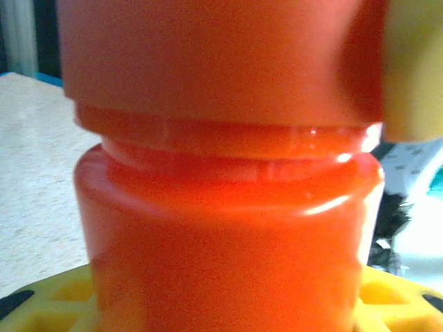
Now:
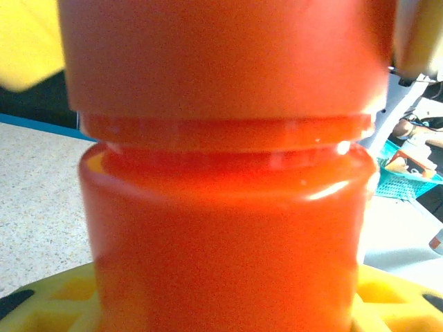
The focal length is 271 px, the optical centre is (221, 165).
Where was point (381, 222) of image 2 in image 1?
[433, 225]
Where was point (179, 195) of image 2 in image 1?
moved
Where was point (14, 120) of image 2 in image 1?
hidden
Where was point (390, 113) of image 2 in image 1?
out of view
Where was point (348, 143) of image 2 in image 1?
moved
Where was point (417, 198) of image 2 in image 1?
out of view
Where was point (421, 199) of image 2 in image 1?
out of view
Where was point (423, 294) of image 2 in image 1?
on the gripper
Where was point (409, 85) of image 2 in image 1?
out of view
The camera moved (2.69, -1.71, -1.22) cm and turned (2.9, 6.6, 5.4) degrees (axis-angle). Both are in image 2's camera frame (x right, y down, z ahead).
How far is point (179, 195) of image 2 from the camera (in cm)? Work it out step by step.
Match in image 1: it moved, so can't triangulate
Depth by eye: about 4.5 cm
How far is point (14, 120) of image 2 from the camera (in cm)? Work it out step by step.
Match in image 1: hidden, so can't triangulate
Depth by eye: about 64.5 cm
